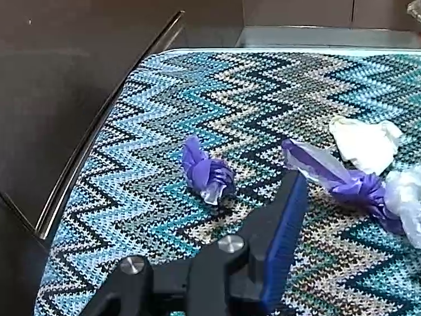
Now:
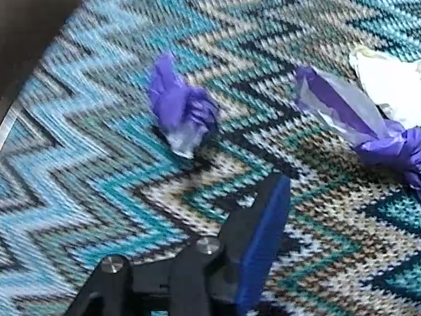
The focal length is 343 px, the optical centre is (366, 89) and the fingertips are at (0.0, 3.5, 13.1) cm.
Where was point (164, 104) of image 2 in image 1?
[194, 172]
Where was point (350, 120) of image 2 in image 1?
[323, 173]
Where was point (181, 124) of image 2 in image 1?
[208, 184]
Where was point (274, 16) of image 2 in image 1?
[271, 99]
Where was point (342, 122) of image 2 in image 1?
[317, 174]
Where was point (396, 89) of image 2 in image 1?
[362, 146]
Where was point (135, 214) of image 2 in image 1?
[179, 247]
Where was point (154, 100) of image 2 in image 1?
[187, 169]
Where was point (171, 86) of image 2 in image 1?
[199, 159]
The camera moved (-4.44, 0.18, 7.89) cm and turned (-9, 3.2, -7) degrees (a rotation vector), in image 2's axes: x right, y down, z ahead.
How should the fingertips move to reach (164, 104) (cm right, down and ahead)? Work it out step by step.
Match in image 1: (194, 172)
Lens distortion: too large to triangulate
Depth ≈ 16.1 cm
Right of the camera ≈ -10.8 cm
Down from the camera ≈ 0.8 cm
Offset = (right, down, depth) - fingertips = (-10.8, 0.8, 16.1) - (0.0, 3.5, 13.1) = (-10.8, -2.7, 3.0) cm
Would the fingertips close on that exact spot? no
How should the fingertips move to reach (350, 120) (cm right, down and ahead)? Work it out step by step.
Match in image 1: (323, 173)
Lens distortion: small
Corrected for the turn = (323, 173) rotated by (9, -3.2, 7) degrees = (298, 111)
Parallax in x = 298 - 350 = -52 px
Pixels from centre = 298 - 366 = -68 px
Depth = (focal length * move right - pixels from centre * move ahead) / parallax = (343 * (-4.44) - (-68) * 7.89) / (-52) = (-1522.92 - (-536.52)) / (-52) = -986.4 / (-52) = 19.0 cm
Right of the camera = (x - centre x) * depth / focal length = (350 - 366) * 19.0 / 343 = -0.9 cm
Down from the camera = (y - centre y) * depth / focal length = (120 - 89) * 19.0 / 343 = 1.7 cm
Offset = (right, down, depth) - fingertips = (-0.9, 1.7, 19.0) - (0.0, 3.5, 13.1) = (-0.9, -1.8, 5.9) cm
Would the fingertips close on that exact spot? no
